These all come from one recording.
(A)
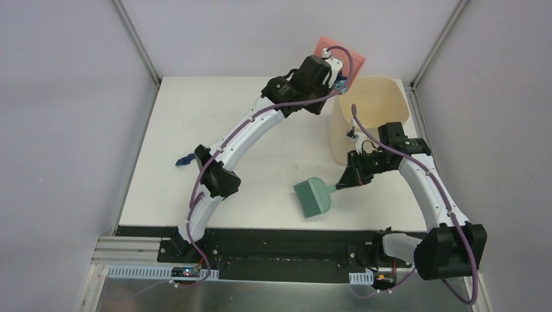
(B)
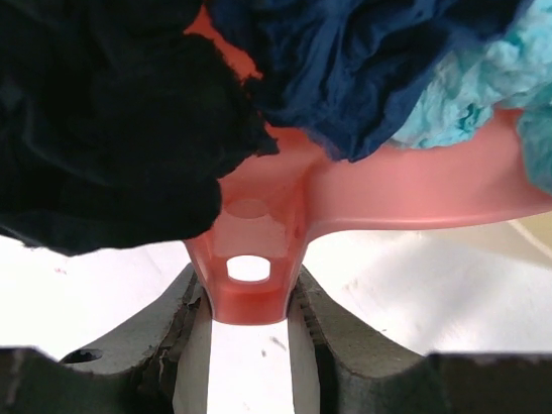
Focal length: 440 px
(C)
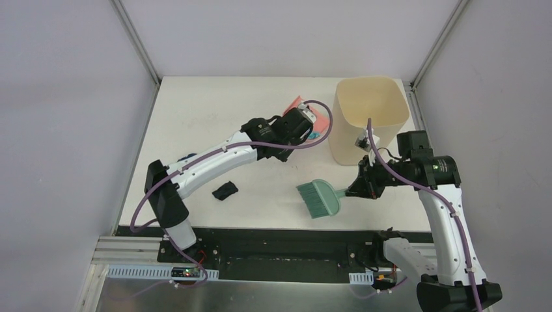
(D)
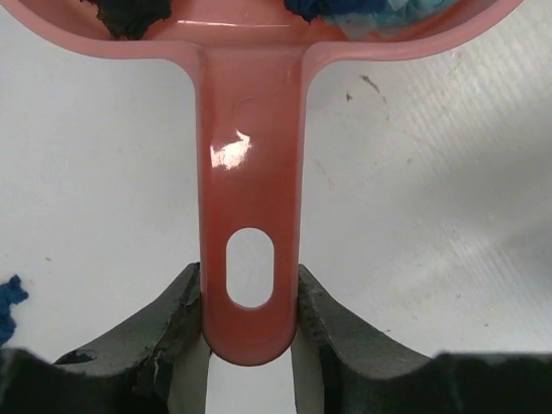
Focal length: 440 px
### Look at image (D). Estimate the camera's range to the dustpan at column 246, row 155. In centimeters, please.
approx. 10.9 cm

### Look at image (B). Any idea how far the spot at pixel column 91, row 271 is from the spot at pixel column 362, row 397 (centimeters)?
approx. 40.8 cm

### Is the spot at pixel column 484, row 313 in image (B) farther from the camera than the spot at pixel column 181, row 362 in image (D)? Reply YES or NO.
YES

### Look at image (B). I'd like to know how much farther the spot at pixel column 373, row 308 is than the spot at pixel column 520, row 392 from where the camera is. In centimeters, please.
approx. 37.1 cm

